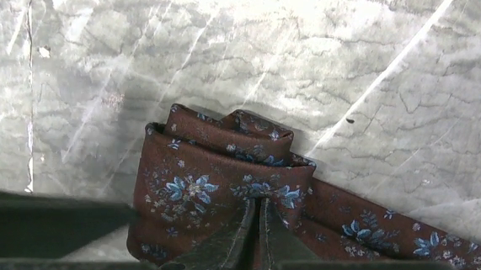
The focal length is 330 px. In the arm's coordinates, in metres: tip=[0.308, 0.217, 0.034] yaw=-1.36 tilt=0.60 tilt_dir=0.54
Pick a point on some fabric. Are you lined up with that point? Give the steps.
Fabric: at (204, 163)
Going straight down, the gripper lands at: (268, 189)
Offset right in the picture ≈ -0.021 m
Offset up in the picture ≈ 0.022 m
Picture right, in the arm's axes = (cos(yaw), sin(yaw)) = (cos(-1.36), sin(-1.36)) = (0.209, -0.978)
Picture up, in the arm's axes = (-sin(yaw), cos(yaw)) = (0.978, 0.209)
Move = offset right × picture right + offset up × picture up = -0.021 × (0.209, -0.978) + 0.022 × (0.978, 0.209) = (0.017, 0.025) m
Target = tip + move = (0.308, 0.217) + (0.017, 0.025) = (0.325, 0.242) m
Distance to move = √(0.017² + 0.025²) = 0.030 m
Lined up (within 0.02 m)? 0.030 ≥ 0.02, so no
